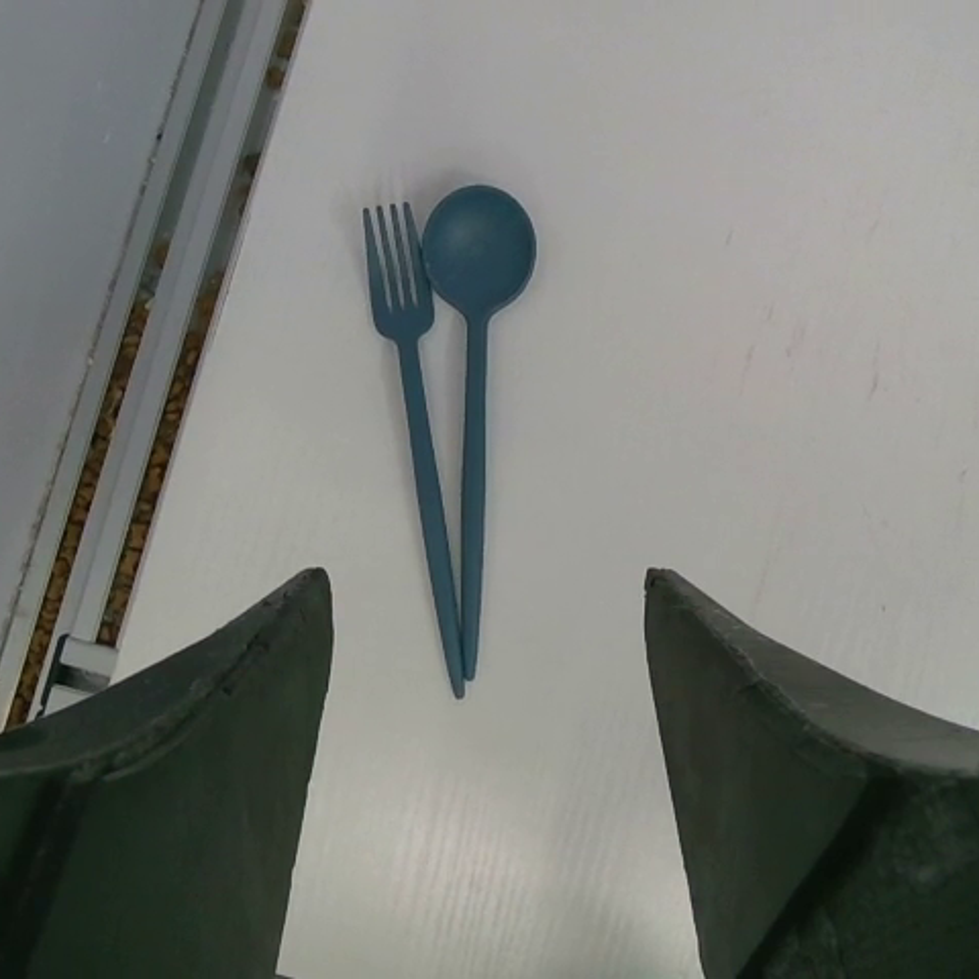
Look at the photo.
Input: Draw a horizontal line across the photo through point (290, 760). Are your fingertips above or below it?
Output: above
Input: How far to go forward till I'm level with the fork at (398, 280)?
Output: 168 millimeters
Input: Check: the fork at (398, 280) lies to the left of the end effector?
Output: yes
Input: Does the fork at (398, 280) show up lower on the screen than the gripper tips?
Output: no
